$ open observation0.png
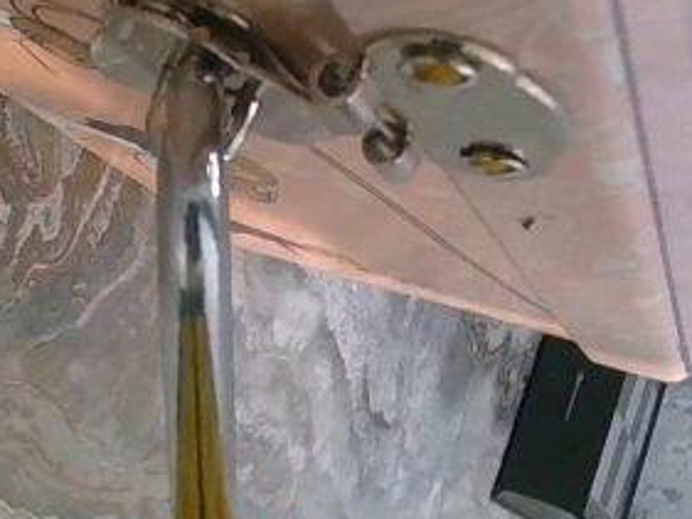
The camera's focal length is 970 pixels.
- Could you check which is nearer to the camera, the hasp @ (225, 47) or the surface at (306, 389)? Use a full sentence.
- The nearer to the camera, of the hasp @ (225, 47) and the surface at (306, 389), is the hasp @ (225, 47).
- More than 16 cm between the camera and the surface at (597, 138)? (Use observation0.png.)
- no
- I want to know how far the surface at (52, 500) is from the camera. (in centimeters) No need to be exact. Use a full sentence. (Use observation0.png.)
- The surface at (52, 500) appears at a camera distance of 16 cm.
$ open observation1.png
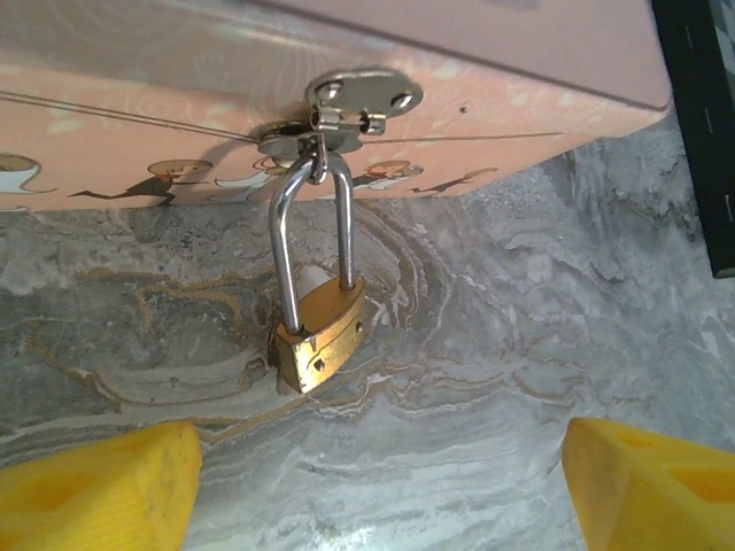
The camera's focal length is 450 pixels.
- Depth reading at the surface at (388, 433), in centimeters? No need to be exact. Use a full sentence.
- The camera sees the surface at (388, 433) at a depth of 16 cm.
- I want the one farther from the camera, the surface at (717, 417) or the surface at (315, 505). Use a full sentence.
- Of the surface at (717, 417) and the surface at (315, 505), the camera is farther from the surface at (717, 417).
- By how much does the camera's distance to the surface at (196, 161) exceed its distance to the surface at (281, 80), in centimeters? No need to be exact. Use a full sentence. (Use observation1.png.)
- Along the viewing axis, the surface at (196, 161) lies beyond the surface at (281, 80) by 3 cm.
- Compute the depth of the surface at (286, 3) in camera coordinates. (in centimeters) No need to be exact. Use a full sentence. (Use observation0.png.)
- The camera's distance to the surface at (286, 3) comes out to 6 cm.
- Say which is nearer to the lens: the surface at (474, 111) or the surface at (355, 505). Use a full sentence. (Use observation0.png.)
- Comparing the surface at (474, 111) and the surface at (355, 505), the smaller distance from the camera belongs to the surface at (474, 111).
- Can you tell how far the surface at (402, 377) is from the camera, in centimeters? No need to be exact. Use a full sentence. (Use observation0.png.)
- In camera coordinates, the surface at (402, 377) has a depth of 31 cm.
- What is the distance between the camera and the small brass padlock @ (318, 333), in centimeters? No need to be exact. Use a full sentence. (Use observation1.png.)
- The small brass padlock @ (318, 333) sits 12 cm from the camera.
